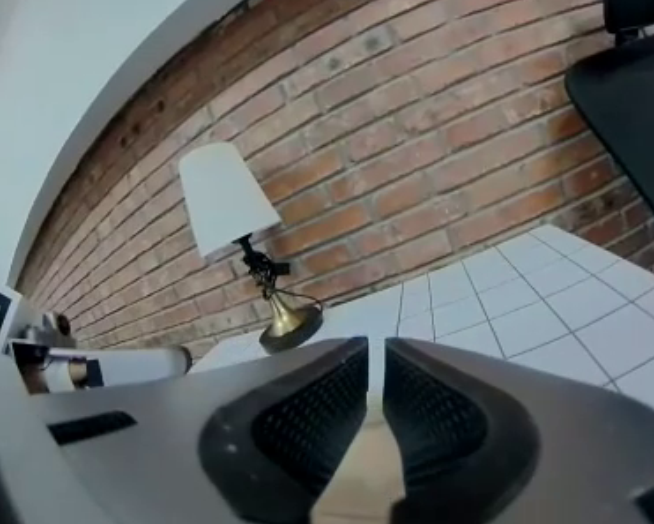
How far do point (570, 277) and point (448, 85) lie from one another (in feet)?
1.248

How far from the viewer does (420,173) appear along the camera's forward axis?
1.482ft

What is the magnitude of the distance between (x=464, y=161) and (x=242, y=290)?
1.906ft

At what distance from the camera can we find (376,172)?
0.476 meters

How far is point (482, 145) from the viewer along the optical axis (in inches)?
15.73

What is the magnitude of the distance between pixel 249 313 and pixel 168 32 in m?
0.674

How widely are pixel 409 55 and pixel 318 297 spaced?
536mm

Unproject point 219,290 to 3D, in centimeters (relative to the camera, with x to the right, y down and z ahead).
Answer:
(-28.0, 7.8, 69.7)

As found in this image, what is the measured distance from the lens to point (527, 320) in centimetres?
23.5

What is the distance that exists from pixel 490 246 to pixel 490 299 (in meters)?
0.197

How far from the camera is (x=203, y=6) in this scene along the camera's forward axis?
37.4cm

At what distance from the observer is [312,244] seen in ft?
1.863

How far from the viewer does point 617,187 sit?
327 mm

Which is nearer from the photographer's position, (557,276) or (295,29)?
(557,276)

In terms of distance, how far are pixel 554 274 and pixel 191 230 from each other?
2.478ft

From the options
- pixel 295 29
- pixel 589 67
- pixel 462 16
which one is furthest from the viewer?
pixel 295 29

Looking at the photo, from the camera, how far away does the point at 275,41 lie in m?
0.447

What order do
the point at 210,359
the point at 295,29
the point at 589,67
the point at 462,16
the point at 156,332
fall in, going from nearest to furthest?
1. the point at 589,67
2. the point at 462,16
3. the point at 295,29
4. the point at 210,359
5. the point at 156,332

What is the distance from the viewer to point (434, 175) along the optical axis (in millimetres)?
444

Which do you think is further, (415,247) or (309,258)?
(309,258)

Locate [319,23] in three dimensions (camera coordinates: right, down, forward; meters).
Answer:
(-0.032, -0.470, 0.408)

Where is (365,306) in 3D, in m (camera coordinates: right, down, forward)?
(0.070, 0.083, 0.495)

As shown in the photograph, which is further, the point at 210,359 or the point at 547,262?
the point at 210,359
